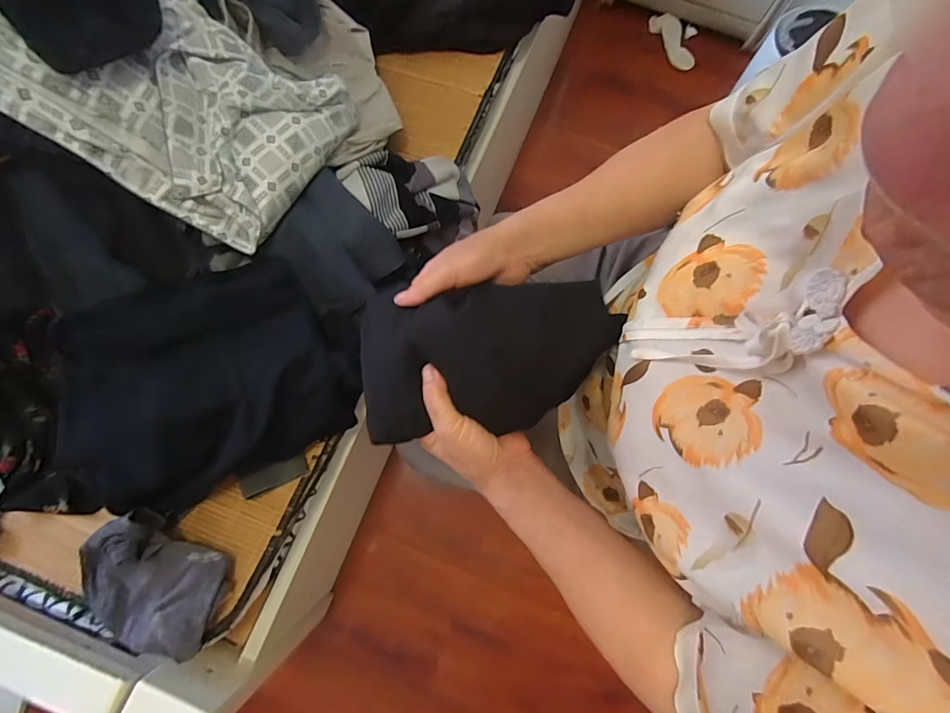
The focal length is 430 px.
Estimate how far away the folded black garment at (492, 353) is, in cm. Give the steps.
Edge pixels: (360, 358), (620, 336)
Real size ≈ 22.9 cm
Size in the image = sqrt((620 - 360)^2 + (358 - 336)^2) = 261 px
Depth = focal length * real size / size in the image = 430 * 22.9 / 261 = 37.7 cm
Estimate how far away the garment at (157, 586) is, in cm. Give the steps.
Edge pixels: (81, 546), (214, 619)
Real size ≈ 18.7 cm
Size in the image = sqrt((214 - 81)^2 + (619 - 546)^2) = 152 px
Depth = focal length * real size / size in the image = 430 * 18.7 / 152 = 52.9 cm
